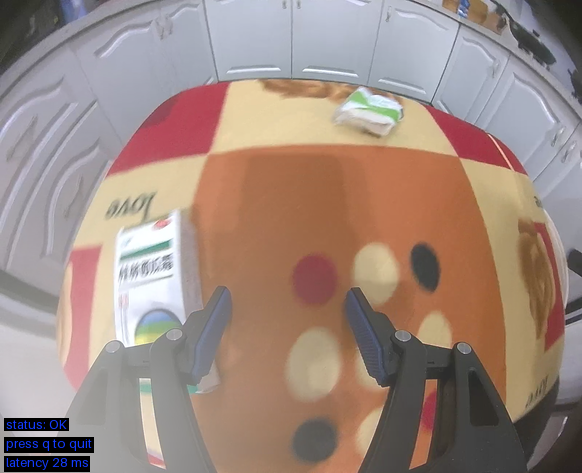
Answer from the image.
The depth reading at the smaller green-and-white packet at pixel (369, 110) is 17.2 cm.
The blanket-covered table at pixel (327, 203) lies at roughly 15.3 cm from the camera.
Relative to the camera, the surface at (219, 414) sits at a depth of 9.4 cm.
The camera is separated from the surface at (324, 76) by 105.3 cm.
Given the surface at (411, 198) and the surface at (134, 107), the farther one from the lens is the surface at (134, 107).
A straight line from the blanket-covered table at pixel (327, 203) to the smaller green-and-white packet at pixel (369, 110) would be 10.6 cm long.
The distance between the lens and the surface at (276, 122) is 19.4 cm.
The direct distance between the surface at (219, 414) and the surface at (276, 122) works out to 23.6 cm.
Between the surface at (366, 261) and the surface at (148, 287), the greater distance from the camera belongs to the surface at (366, 261).
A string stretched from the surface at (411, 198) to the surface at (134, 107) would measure 77.1 cm.
